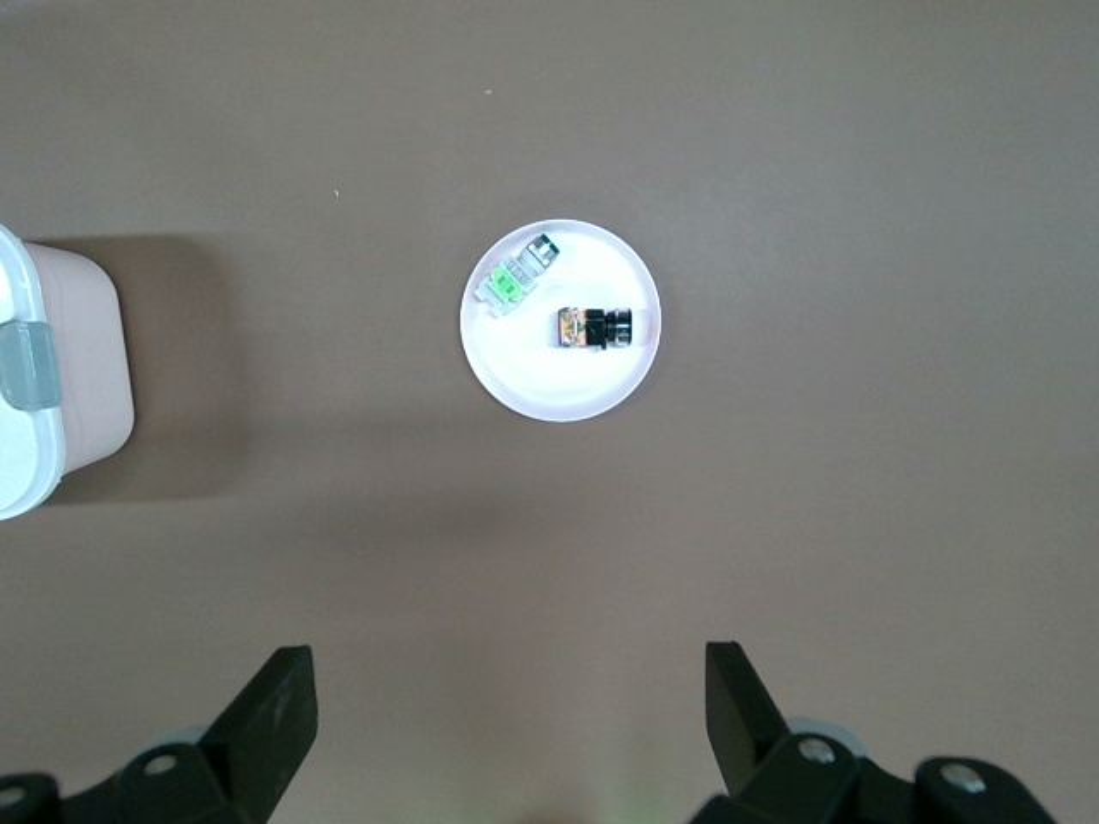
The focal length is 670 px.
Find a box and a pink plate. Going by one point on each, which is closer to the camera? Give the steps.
Box: at (54, 378), depth ≈ 50.1 cm
Pink plate: at (550, 387), depth ≈ 63.3 cm
Compare the depths: 50.1 < 63.3
Closer to the camera: box
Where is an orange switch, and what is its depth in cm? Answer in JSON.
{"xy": [596, 325], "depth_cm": 61.2}
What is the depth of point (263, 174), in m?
0.612
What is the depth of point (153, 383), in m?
0.643
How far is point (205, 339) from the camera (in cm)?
63.6
